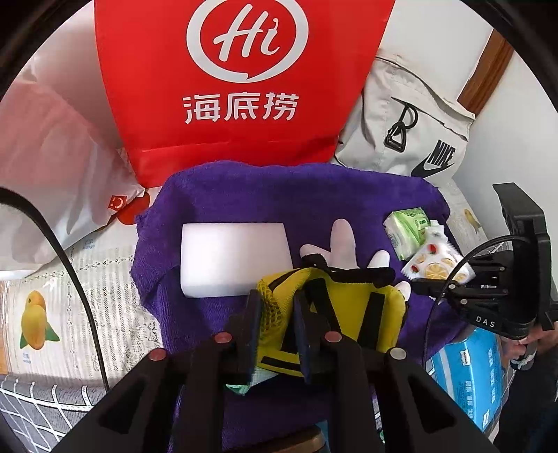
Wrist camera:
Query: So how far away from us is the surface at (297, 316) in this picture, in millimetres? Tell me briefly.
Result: 97 mm, roughly.
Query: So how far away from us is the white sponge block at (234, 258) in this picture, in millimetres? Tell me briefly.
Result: 143 mm, roughly.
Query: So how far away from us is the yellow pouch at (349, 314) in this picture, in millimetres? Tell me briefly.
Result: 128 mm, roughly.
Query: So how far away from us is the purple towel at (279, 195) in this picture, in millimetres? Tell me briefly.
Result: 205 mm, roughly.
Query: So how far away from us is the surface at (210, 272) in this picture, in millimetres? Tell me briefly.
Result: 135 mm, roughly.
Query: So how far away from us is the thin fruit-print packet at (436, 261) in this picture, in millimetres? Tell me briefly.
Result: 189 mm, roughly.
